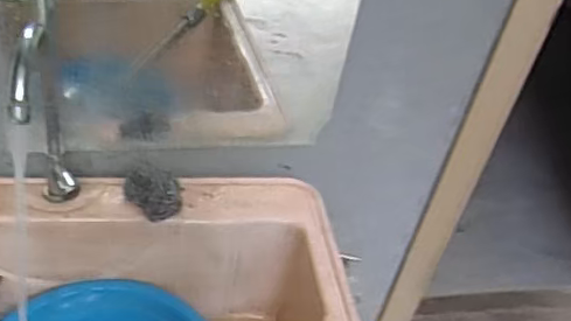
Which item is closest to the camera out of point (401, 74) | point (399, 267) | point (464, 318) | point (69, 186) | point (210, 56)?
point (69, 186)

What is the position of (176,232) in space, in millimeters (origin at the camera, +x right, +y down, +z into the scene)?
(-157, 104, 948)

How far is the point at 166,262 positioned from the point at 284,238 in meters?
0.180

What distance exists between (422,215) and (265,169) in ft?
1.111

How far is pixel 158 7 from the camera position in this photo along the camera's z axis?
1438 mm

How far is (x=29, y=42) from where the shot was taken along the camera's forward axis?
0.685 m

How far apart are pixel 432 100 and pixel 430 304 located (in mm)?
1080

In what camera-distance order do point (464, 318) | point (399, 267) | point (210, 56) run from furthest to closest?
point (464, 318) → point (210, 56) → point (399, 267)

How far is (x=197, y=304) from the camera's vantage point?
1034 mm

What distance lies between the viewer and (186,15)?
1438 mm

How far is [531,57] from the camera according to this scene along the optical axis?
3.463 feet

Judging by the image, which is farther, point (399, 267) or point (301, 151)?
point (399, 267)

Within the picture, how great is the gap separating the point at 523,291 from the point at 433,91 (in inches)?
43.13

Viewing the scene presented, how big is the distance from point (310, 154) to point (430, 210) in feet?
0.950

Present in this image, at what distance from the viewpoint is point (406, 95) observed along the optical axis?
1.063 meters

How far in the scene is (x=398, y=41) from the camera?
99.2 cm

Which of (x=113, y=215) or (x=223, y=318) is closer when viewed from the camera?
(x=113, y=215)

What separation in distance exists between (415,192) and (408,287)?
25.8 cm

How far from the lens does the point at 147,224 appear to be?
3.057 feet

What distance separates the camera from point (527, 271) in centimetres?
203.8

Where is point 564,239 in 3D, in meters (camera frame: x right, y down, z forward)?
(0.793, 0.234, 2.042)

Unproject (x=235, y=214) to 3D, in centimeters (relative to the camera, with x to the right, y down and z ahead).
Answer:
(-7.4, 7.8, 96.7)
